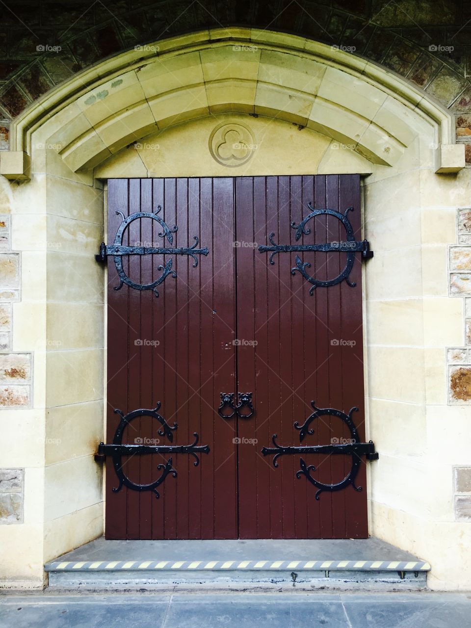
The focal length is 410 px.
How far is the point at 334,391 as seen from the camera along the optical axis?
8.95 feet

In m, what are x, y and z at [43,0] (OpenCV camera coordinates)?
(-1.16, -1.89, 2.46)

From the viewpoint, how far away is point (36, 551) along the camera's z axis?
2395 millimetres

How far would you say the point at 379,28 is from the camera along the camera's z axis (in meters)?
2.43

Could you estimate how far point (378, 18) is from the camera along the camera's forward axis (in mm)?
2428

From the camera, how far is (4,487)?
95.7 inches

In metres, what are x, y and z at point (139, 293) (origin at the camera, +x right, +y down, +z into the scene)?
(-0.66, -0.14, 2.77)

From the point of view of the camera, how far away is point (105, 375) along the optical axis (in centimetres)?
278

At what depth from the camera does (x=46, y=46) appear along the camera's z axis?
97.1 inches

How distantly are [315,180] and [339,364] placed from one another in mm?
1263

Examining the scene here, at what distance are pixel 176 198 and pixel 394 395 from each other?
1.95 metres

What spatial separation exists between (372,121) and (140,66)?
1.48 meters

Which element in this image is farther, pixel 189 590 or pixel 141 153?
pixel 141 153

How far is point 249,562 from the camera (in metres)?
2.38

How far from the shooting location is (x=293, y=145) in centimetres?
278

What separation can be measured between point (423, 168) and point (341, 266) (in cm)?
76

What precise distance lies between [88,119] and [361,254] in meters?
1.97

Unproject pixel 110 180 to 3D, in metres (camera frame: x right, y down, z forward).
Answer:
(-0.86, -0.92, 2.81)

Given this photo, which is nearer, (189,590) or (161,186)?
(189,590)

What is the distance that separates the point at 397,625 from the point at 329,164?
8.83ft
